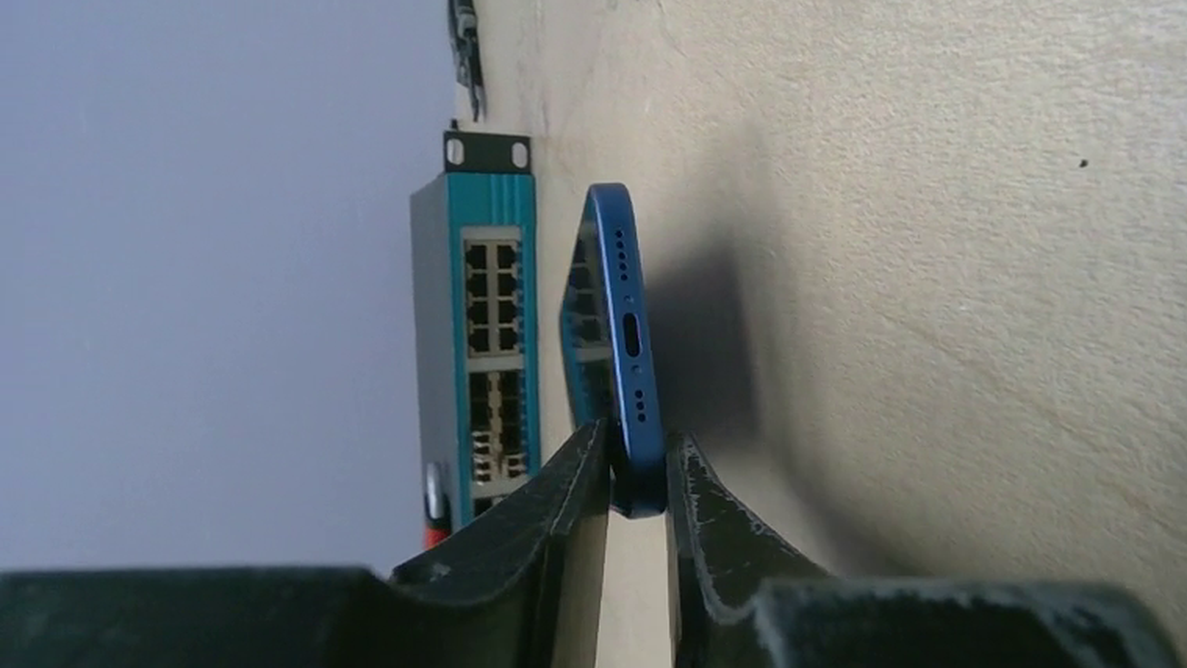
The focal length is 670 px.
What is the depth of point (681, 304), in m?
0.190
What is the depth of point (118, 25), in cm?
51.5
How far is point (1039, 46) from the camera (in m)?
0.086
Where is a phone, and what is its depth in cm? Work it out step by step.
Location: (606, 316)
Edge pixels: (587, 193), (628, 516)
Size in the image = sqrt((628 - 587)**2 + (516 - 193)**2) = 326 px
True size ~ 6.7 cm
Distance from the camera = focal length * true size / size in the image = 670 * 6.7 / 326 = 13.8 cm
